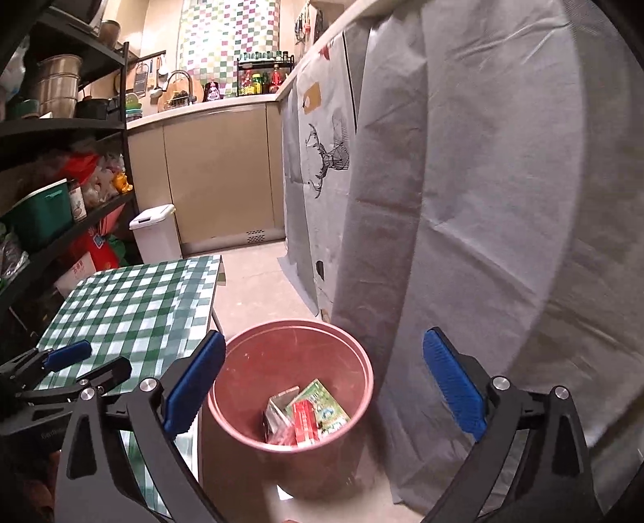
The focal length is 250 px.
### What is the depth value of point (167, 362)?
30.1 centimeters

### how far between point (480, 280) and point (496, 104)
15.3 centimeters

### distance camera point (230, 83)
141.6 centimeters

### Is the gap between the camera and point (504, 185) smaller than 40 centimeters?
yes

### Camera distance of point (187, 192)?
115.5 centimeters

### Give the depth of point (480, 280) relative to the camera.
18.8 centimeters

